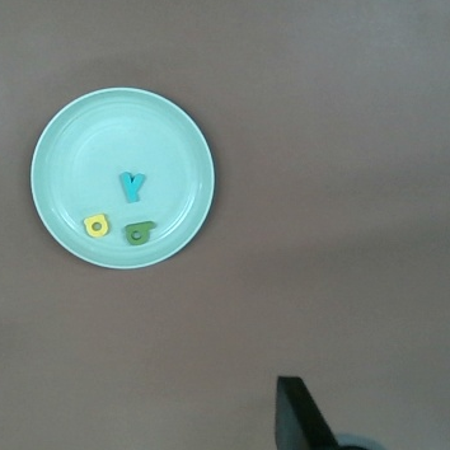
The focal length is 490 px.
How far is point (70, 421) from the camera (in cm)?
61.4
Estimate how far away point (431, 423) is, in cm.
62.2
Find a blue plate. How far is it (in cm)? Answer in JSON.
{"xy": [121, 170], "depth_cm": 54.9}
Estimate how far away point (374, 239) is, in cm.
57.5
